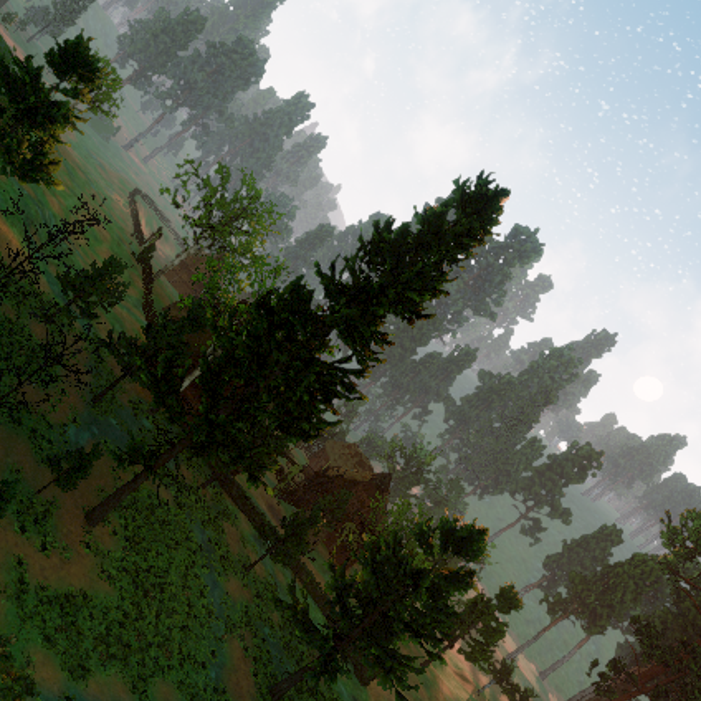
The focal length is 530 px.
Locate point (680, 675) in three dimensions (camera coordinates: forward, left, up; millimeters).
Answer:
(56362, -31473, -31409)

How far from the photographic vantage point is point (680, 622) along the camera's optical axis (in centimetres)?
7322

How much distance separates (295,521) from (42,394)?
16.7 metres

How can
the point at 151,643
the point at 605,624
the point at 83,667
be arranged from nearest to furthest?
the point at 83,667
the point at 151,643
the point at 605,624

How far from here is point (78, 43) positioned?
23054 mm

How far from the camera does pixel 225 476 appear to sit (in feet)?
127

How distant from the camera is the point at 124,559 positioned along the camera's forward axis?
25.6m

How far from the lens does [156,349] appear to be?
30479 mm

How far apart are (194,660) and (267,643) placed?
20.8ft

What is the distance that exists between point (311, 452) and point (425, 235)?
5289cm

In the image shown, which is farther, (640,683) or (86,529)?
(640,683)

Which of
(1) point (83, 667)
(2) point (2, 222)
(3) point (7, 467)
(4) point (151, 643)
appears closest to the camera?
(1) point (83, 667)

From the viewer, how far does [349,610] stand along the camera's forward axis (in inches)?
1193

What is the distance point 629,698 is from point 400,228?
57.7m

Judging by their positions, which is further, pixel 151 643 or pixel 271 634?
pixel 271 634

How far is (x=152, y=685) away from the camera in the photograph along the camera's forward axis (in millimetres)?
22321

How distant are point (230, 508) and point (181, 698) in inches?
605

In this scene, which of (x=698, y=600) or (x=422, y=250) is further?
(x=698, y=600)

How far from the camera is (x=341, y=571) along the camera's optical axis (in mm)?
27351

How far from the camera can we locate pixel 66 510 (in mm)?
24253

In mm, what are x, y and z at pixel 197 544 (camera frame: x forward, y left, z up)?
(30931, 9222, -11438)

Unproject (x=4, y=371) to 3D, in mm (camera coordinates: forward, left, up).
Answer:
(24834, 17423, -1025)

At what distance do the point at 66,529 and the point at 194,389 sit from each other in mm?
17033
